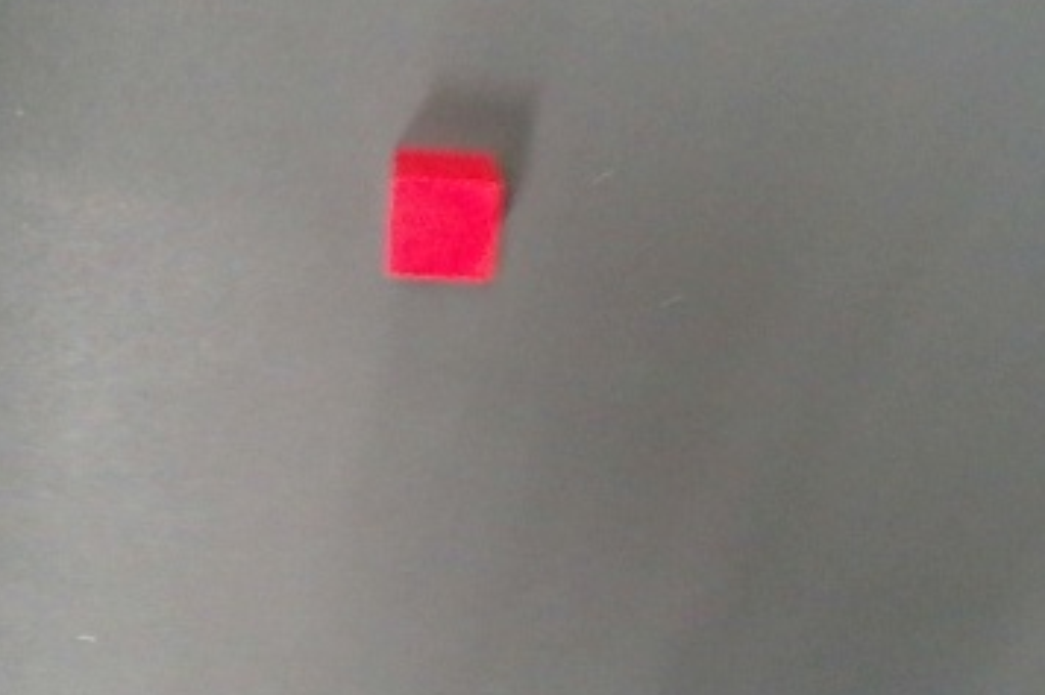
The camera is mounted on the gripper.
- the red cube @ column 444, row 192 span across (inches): 1.4
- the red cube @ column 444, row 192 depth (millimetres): 373
